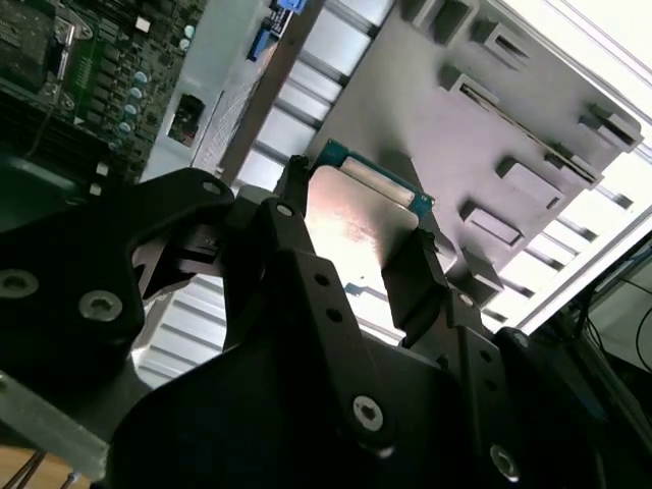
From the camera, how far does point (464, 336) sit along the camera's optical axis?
9.7cm

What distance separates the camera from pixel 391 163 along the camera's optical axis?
1.086 ft

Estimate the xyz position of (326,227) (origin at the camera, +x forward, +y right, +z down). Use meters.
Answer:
(0.143, 0.001, -0.005)

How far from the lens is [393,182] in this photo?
141 mm

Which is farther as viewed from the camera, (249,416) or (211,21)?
(211,21)

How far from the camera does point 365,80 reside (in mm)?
302

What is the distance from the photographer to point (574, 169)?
1.017ft

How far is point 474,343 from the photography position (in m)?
0.095

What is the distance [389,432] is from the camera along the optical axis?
6.1 cm

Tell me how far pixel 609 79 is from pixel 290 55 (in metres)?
0.238

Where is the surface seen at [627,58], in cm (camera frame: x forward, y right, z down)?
(29.2, 22.1, -13.4)

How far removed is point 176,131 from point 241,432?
13.1 centimetres

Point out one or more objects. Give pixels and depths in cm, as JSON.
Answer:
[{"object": "fixture", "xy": [458, 133], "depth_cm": 32.0}, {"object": "chip", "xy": [357, 218], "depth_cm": 14.4}]

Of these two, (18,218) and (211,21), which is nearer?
(211,21)

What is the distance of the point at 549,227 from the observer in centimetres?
37.0

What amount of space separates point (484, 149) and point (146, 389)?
32.1 centimetres

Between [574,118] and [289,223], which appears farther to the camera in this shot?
[574,118]

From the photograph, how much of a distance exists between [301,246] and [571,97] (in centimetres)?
30.1
